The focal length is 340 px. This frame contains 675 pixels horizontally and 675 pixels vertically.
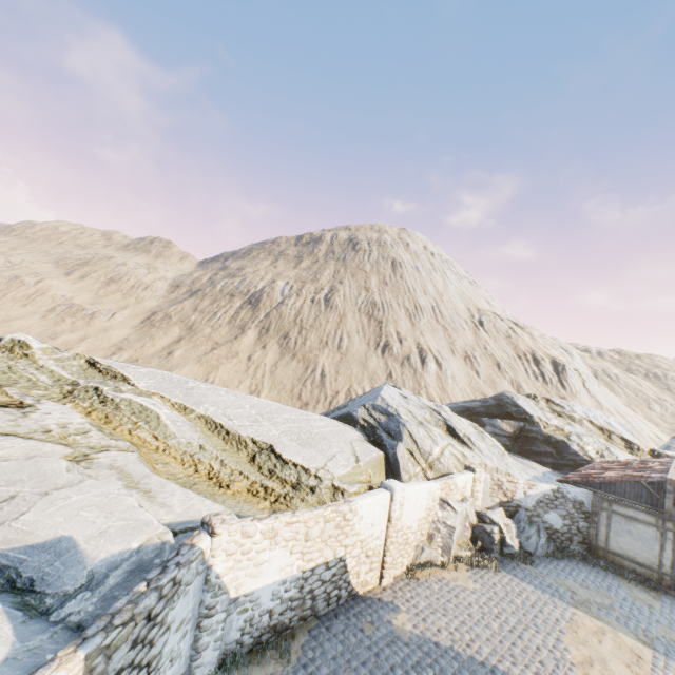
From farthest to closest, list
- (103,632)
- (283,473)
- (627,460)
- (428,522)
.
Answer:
(627,460) > (428,522) > (283,473) > (103,632)

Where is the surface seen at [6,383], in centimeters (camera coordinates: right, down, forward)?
(-1064, 148, 1086)

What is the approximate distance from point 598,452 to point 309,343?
3668 centimetres

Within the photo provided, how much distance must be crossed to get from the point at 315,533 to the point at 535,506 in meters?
12.3

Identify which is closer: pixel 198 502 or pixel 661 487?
pixel 198 502

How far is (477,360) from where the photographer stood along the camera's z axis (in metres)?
55.0

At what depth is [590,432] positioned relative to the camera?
92.2 feet

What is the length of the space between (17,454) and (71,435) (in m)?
1.29

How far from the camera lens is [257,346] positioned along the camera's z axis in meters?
51.5

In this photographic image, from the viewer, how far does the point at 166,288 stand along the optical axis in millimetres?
74562

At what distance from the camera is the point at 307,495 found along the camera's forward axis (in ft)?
39.9

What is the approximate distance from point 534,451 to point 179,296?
218 ft

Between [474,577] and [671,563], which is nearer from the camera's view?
[474,577]

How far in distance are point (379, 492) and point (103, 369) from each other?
1127cm

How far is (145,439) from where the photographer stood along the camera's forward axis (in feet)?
37.0

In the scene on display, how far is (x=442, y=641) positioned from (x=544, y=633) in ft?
11.8

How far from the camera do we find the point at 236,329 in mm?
55500

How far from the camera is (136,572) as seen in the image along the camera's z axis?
6.15 m

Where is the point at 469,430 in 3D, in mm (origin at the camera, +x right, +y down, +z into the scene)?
(8781, 6192, 22391)

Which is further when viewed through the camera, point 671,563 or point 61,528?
point 671,563

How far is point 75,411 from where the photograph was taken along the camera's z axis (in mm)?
10562

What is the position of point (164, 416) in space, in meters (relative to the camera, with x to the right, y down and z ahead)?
(-6.19, 2.80, 12.04)

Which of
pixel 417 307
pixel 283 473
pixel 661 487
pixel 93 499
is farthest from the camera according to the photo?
pixel 417 307
